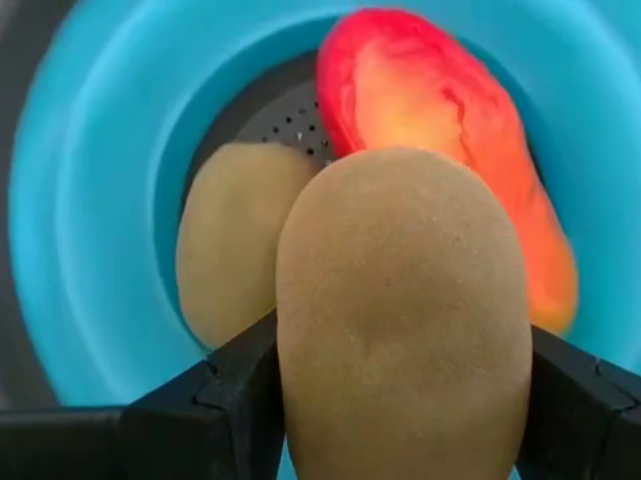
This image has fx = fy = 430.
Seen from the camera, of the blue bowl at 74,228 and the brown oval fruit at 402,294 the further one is the blue bowl.
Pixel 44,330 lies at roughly 5 inches from the camera.
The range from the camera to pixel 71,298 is 5 inches.
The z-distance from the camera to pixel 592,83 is 5 inches.
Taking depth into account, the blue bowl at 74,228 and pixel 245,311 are 2 inches apart.
